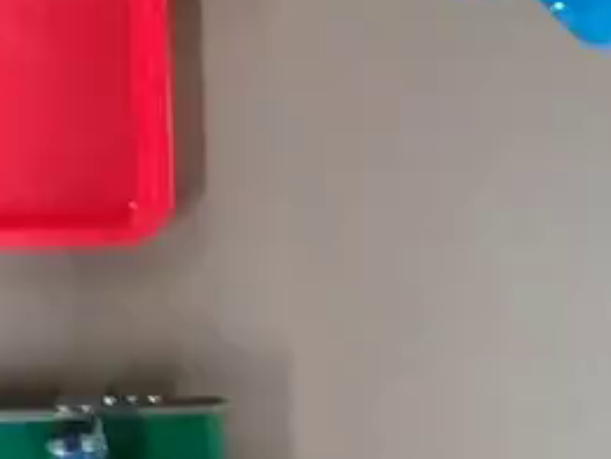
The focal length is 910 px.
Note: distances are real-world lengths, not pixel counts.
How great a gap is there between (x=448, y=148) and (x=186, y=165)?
0.185m

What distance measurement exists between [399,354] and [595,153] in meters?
0.197

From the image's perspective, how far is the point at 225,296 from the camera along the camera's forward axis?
655 mm

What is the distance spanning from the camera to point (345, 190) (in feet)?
2.160

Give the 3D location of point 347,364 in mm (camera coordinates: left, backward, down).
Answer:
(-27, -668, 95)

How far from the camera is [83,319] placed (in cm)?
64.5

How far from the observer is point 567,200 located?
0.676m

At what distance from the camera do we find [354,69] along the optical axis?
25.69 inches

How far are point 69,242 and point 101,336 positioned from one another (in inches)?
3.13

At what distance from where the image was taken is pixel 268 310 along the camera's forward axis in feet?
2.162

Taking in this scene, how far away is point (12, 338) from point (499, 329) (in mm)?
347

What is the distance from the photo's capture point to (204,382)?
0.658m

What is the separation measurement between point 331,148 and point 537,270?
0.168 metres

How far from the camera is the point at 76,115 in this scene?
63.0cm

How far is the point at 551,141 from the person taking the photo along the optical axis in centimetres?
67.2

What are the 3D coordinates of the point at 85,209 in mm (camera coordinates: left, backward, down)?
(158, -635, -14)

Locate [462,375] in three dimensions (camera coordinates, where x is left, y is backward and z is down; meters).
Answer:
(-0.107, -0.678, 0.102)
